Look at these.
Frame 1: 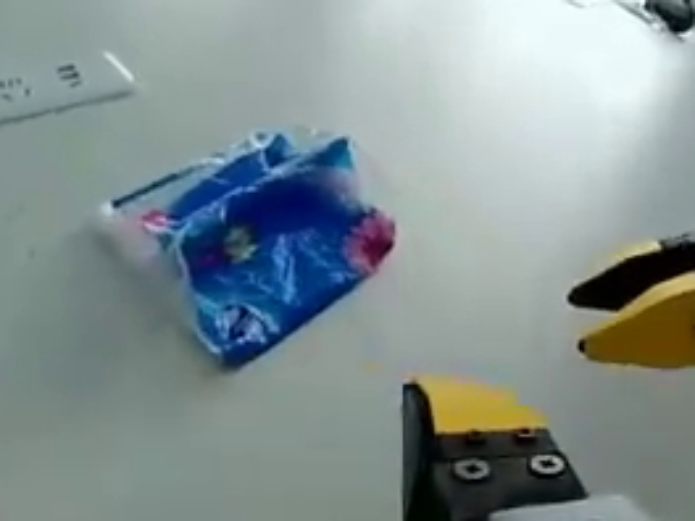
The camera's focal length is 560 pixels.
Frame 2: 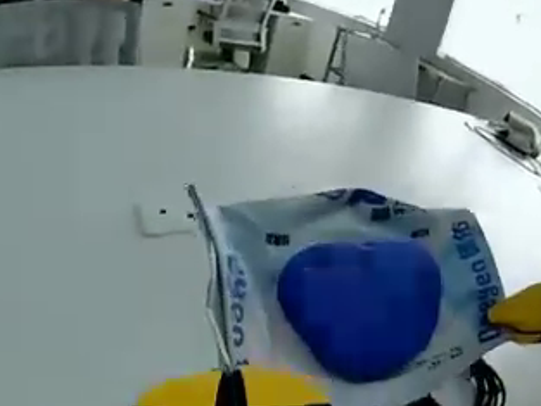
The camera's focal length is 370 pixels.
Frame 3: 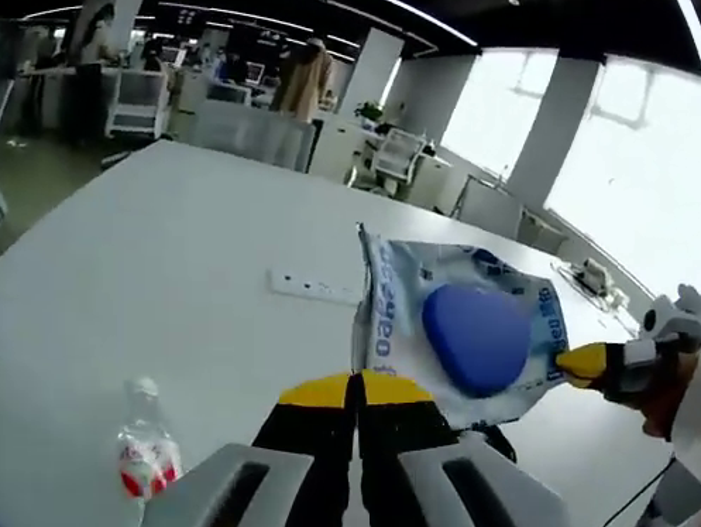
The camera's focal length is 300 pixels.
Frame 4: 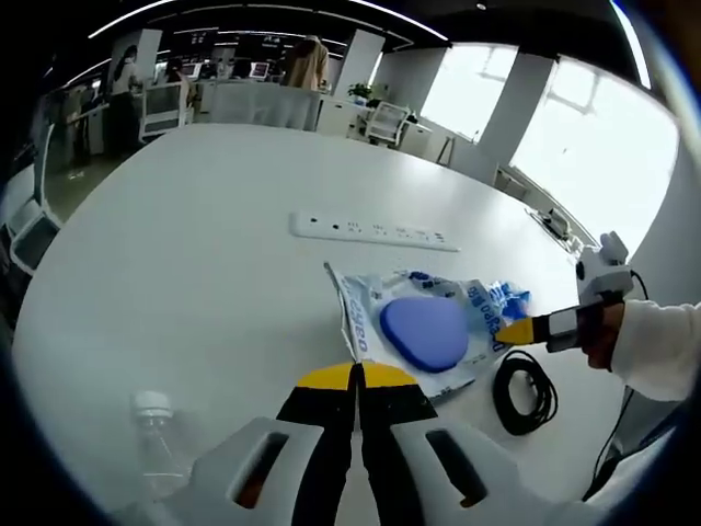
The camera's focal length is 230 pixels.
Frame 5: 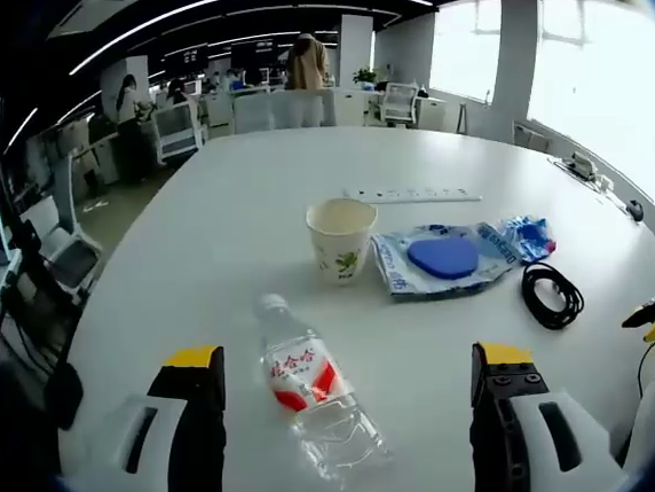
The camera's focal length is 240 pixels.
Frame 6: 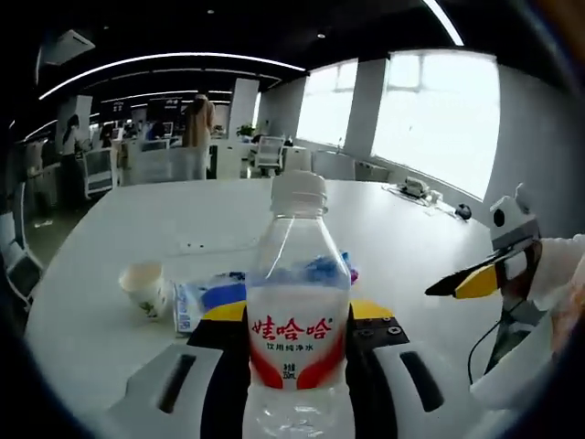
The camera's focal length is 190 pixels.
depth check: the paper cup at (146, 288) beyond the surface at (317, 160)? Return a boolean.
False

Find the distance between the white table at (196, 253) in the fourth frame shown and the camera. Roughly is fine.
216 millimeters

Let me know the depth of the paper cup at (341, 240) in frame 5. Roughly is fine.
221 millimeters

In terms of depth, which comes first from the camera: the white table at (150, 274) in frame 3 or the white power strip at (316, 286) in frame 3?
The white table

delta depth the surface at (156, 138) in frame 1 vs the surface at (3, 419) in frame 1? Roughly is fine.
134 millimeters

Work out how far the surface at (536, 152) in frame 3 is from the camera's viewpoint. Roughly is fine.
2487 millimeters

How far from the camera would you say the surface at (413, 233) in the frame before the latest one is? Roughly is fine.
331 millimeters

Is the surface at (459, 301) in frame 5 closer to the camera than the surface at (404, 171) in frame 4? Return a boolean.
True

